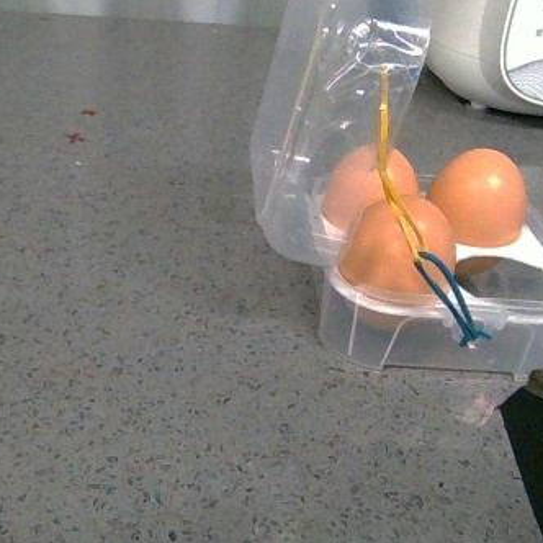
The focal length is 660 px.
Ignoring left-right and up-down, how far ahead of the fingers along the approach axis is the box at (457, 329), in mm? The box at (457, 329): 106 millimetres.
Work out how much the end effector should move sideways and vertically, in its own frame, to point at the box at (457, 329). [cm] Shift 8.7 centimetres to the right and 6.6 centimetres down.
